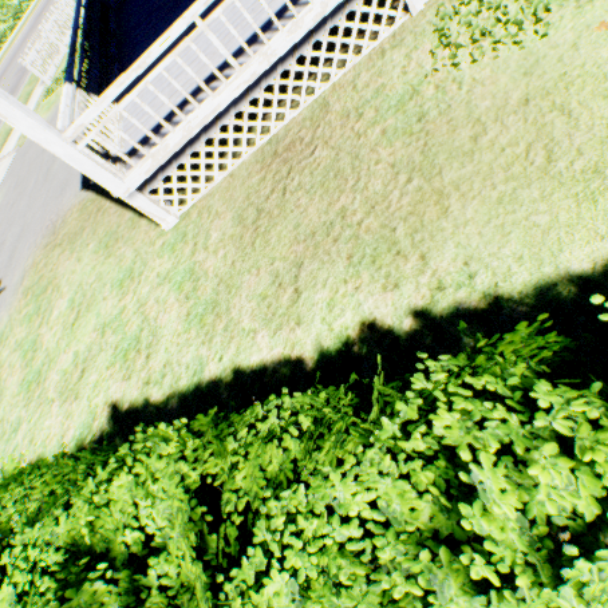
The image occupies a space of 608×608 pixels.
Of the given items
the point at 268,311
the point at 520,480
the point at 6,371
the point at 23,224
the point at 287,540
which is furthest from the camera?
the point at 23,224

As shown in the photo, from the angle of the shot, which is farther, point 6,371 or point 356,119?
point 6,371

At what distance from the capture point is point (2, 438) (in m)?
7.44

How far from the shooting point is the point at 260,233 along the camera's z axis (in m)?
5.80

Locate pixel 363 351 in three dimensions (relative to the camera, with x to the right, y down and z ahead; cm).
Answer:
(59, 44, 417)

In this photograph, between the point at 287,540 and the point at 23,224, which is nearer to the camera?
the point at 287,540

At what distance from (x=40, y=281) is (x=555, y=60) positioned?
989 cm

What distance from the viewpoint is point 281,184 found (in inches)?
235

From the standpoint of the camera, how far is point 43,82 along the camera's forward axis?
18.4 metres

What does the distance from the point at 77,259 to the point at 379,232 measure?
268 inches

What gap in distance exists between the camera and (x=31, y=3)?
37.8m

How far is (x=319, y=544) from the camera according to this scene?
1929 millimetres

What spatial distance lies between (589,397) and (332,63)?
603cm

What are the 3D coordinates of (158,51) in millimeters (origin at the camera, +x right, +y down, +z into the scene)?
(-1849, -3242, 5303)

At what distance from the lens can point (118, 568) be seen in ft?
8.35

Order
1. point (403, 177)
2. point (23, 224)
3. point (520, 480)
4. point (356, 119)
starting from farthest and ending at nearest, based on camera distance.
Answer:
point (23, 224) → point (356, 119) → point (403, 177) → point (520, 480)

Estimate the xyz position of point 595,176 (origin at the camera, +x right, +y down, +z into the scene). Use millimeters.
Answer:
(2521, -1113, 3516)

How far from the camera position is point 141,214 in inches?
316

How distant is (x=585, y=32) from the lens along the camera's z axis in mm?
4106

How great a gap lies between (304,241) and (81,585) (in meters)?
3.77

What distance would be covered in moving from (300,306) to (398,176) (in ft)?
6.14

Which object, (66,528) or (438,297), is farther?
(438,297)

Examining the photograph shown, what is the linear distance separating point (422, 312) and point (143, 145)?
5.45 metres
